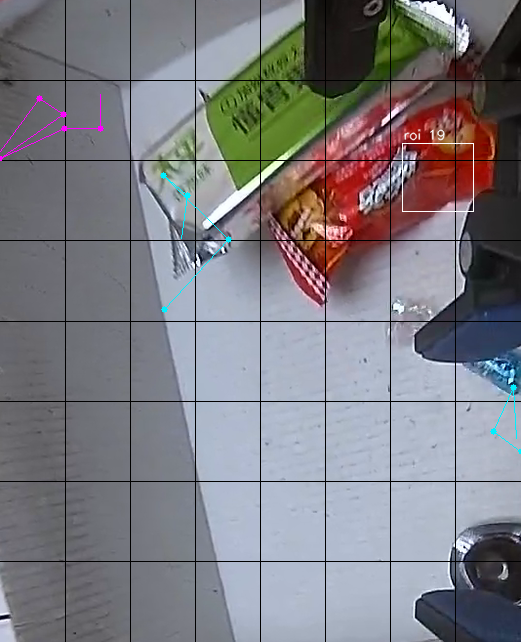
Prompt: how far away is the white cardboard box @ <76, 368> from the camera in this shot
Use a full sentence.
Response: In this image, the depth of the white cardboard box @ <76, 368> is roughly 270 mm.

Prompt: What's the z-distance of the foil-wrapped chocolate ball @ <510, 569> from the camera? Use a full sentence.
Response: Looking through the camera, the foil-wrapped chocolate ball @ <510, 569> is about 233 mm away.

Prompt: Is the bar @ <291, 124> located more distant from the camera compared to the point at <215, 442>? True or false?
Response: False.

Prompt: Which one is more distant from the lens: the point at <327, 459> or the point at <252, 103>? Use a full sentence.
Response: Comparing the point at <252, 103> and the point at <327, 459>, the more distant object is the point at <327, 459>.

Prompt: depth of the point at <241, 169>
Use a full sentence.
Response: The range from the camera to the point at <241, 169> is 240 mm.

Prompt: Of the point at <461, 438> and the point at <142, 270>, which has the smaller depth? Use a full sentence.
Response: Between the point at <461, 438> and the point at <142, 270>, the one closer to the camera is the point at <461, 438>.

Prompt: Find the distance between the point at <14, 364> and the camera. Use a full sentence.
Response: The point at <14, 364> has a depth from the camera of 246 mm.

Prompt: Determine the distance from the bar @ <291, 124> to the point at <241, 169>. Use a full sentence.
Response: Measured in 3D, the distance from the bar @ <291, 124> to the point at <241, 169> is 22 mm.

